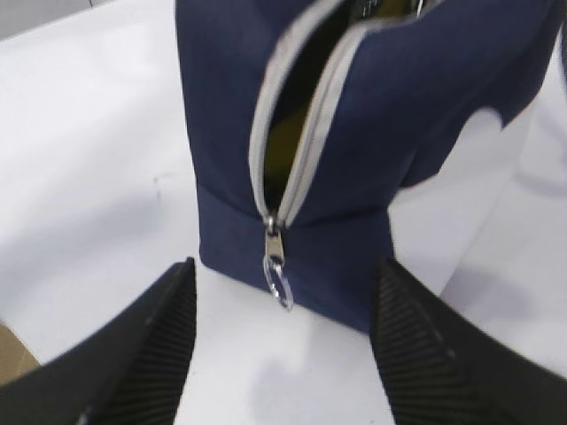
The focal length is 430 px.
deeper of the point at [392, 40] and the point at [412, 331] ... The point at [392, 40]
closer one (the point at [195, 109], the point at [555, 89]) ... The point at [195, 109]
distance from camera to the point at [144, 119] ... 45.3 centimetres
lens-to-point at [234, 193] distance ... 20.1 centimetres
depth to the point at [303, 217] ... 19.4 centimetres
